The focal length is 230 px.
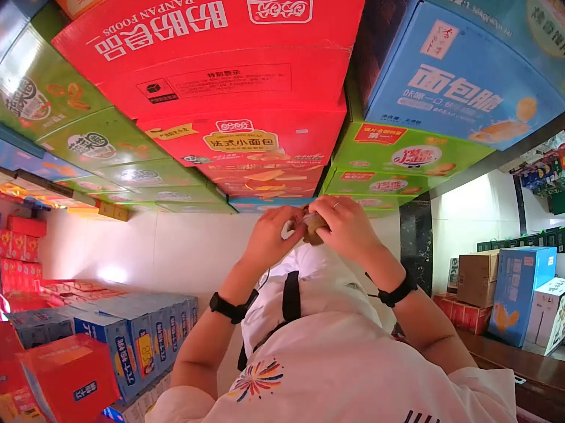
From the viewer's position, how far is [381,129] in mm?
404

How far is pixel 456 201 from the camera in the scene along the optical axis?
132.6 centimetres

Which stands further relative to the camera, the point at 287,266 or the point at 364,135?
the point at 287,266

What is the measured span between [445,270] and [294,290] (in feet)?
4.47

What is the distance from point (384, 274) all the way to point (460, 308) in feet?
3.66

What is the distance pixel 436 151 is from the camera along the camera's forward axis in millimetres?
462

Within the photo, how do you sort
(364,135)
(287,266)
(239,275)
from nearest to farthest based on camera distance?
(239,275), (364,135), (287,266)

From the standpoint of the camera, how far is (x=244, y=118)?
1.224 ft

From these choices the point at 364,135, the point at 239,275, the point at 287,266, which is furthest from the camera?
the point at 287,266

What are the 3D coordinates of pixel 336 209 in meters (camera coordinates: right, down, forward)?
(0.075, -0.002, 0.316)

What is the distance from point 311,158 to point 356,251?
29.1 centimetres

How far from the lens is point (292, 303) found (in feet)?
1.27

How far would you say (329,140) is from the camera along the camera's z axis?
44.5cm

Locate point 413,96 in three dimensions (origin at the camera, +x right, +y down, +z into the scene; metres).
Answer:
(0.208, -0.184, 0.288)

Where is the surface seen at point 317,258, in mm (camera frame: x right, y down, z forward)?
(111, 149, 710)

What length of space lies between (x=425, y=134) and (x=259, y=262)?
0.42m

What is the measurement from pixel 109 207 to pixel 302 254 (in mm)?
1191

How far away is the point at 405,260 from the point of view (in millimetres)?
1270

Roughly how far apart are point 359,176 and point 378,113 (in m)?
0.32

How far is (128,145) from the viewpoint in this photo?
1.544 feet

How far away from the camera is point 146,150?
20.23 inches

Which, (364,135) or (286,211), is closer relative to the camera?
(286,211)
